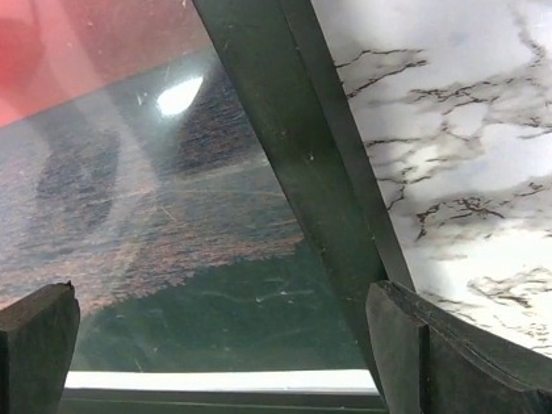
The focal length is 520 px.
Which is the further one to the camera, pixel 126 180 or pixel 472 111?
pixel 126 180

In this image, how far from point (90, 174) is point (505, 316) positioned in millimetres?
154

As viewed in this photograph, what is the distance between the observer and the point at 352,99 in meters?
0.147

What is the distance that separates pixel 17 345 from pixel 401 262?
118mm

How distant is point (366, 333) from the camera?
18.1cm

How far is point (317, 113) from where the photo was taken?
13.7 cm

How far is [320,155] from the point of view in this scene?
144 mm

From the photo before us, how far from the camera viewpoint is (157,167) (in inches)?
6.83

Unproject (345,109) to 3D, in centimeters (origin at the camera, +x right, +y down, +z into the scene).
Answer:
(1.9, -2.7, 14.5)

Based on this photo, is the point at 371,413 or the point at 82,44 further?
the point at 371,413

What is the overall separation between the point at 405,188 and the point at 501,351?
73 millimetres

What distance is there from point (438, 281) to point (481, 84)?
0.071m

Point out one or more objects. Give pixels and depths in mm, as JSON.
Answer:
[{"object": "frame bar", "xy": [279, 105], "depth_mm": 140}]

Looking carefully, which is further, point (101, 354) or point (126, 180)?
point (101, 354)

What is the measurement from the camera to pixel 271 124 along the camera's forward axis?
5.67 inches

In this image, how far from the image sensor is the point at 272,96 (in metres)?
0.139

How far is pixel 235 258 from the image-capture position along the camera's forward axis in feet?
0.613

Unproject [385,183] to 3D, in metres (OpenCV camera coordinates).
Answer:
(0.033, -0.007, 0.160)
